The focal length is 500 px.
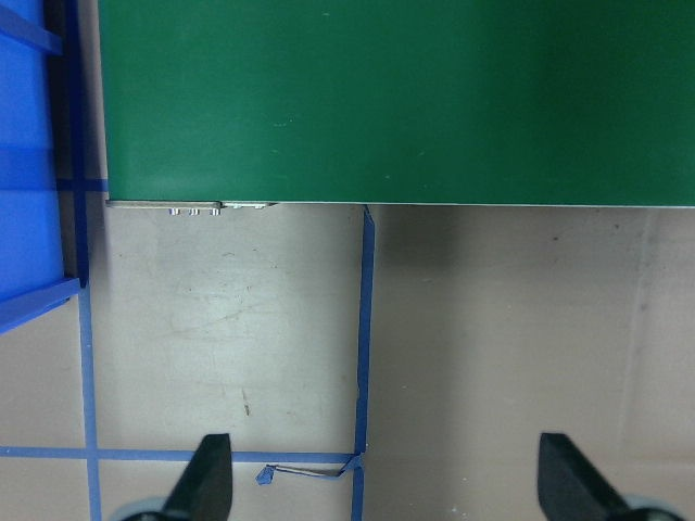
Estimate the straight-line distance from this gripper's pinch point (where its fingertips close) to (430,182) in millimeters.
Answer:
225

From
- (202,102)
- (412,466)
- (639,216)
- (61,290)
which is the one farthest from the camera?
(412,466)

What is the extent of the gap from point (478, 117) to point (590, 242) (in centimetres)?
16.9

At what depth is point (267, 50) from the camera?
0.34 m

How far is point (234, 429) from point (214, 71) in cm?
30.1

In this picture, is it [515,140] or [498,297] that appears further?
[498,297]

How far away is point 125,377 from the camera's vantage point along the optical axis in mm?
441

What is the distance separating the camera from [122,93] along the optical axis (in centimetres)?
33.7

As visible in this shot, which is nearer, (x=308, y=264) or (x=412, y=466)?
(x=308, y=264)

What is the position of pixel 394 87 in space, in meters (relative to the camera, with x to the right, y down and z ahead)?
(0.030, -0.119, 0.341)

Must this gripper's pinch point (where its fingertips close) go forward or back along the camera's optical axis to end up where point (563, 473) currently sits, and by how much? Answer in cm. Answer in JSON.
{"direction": "back", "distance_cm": 3.1}

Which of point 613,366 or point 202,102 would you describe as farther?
point 613,366

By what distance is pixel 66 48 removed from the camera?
1.297 ft

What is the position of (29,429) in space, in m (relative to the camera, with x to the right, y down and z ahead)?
(-0.285, 0.148, 0.446)

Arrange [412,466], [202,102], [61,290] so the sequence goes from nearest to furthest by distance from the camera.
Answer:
[202,102] < [61,290] < [412,466]

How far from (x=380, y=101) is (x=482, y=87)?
0.230 ft

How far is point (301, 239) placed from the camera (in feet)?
1.40

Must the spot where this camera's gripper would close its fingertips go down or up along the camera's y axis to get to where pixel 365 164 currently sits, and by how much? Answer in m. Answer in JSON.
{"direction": "up", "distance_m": 0.125}

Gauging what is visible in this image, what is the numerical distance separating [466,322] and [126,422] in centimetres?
31.4

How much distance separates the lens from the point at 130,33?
0.33 meters

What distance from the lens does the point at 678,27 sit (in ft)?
1.12

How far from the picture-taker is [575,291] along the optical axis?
44.0cm

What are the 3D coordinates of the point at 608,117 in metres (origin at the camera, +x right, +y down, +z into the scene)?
(0.179, -0.101, 0.349)

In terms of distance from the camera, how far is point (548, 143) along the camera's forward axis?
349 mm

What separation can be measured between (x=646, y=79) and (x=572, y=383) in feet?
0.85

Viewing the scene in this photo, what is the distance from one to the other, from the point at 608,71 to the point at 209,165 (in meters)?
0.28

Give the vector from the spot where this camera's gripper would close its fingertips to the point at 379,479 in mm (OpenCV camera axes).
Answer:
(14, 142, 302)
